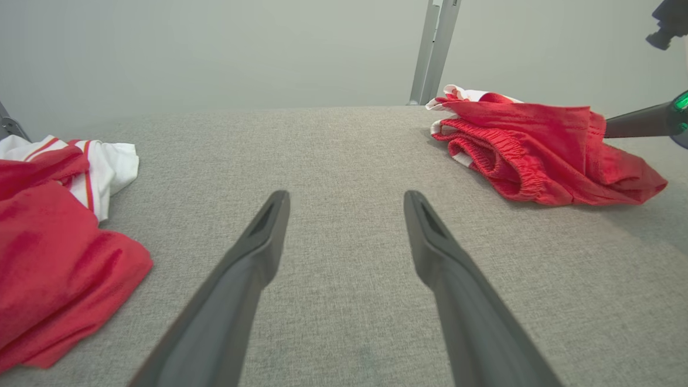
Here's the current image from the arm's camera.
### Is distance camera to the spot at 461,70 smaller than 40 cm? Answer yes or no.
no

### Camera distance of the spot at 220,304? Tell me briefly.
The camera sees the spot at 220,304 at a depth of 6.4 cm.

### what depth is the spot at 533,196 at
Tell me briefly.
Looking through the camera, the spot at 533,196 is about 24.0 cm away.

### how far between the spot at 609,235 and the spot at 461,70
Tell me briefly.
The distance from the spot at 609,235 to the spot at 461,70 is 62.0 cm.

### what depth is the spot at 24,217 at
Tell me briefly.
The depth of the spot at 24,217 is 15.9 cm.

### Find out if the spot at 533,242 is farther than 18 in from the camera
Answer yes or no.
no

